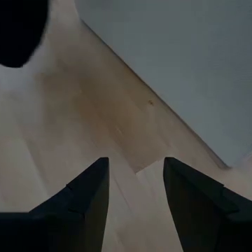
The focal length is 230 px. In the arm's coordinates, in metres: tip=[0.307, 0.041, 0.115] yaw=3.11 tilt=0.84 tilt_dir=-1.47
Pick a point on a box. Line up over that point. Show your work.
Box: pixel (224, 63)
Spot straight below the gripper: (145, 205)
Error right in the picture: about 0.066 m
Error up in the picture: about 0.084 m
Picture right, in the arm's axes = (cos(yaw), sin(yaw)) = (cos(3.11), sin(3.11)) = (-1.000, 0.032)
Picture up, in the arm's axes = (-sin(yaw), cos(yaw)) = (-0.032, -1.000)
Move = error right * picture right + error up * picture up = 0.066 * (-1.000, 0.032) + 0.084 * (-0.032, -1.000) = (-0.069, -0.082) m
Target = tip + move = (0.307, 0.041) + (-0.069, -0.082) = (0.238, -0.041) m
Distance to move = sqrt((-0.069)^2 + (-0.082)^2) = 0.107 m
Lined up before the move (within 0.02 m)? 0.107 >= 0.02, so no
